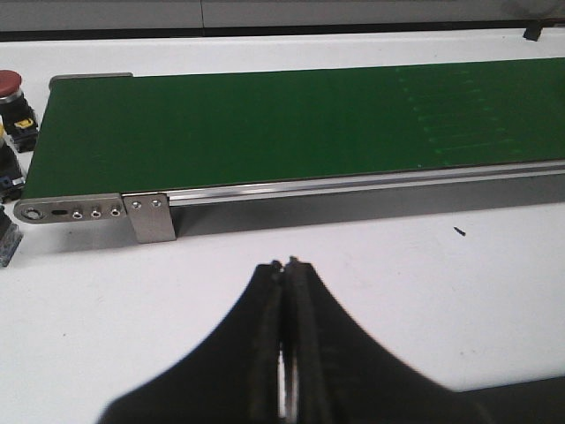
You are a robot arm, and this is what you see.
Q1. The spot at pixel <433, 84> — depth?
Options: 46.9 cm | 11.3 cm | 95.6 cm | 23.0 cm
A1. 46.9 cm

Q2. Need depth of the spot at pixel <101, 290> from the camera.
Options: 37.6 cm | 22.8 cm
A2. 37.6 cm

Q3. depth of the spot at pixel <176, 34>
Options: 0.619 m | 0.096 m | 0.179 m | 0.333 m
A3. 0.619 m

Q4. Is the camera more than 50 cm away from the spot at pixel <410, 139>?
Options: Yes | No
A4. No

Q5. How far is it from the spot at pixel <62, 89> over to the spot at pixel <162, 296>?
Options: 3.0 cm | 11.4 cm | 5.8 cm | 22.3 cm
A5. 22.3 cm

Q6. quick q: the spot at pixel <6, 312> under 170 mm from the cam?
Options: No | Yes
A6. No

